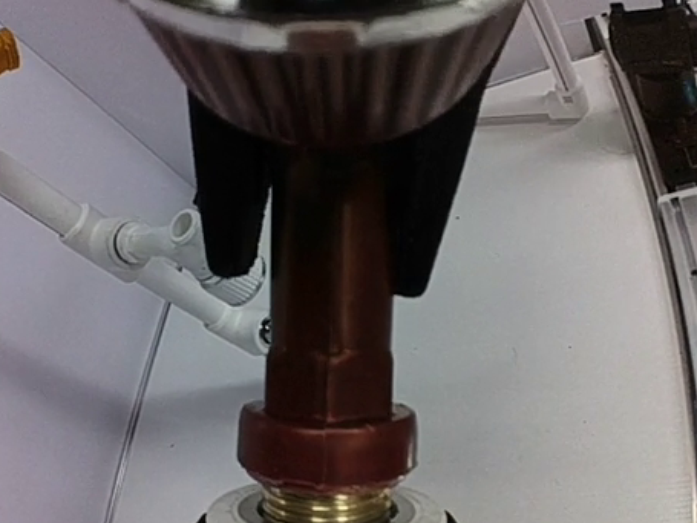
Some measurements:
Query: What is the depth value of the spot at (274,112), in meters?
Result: 0.057 meters
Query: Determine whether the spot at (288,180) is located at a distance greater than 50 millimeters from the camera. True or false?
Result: true
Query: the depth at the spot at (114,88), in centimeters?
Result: 77.7 centimeters
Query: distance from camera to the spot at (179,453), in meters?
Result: 0.628 meters
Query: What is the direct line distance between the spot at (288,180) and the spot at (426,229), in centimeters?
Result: 2.1 centimeters
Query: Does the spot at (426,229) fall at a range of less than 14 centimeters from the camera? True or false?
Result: true
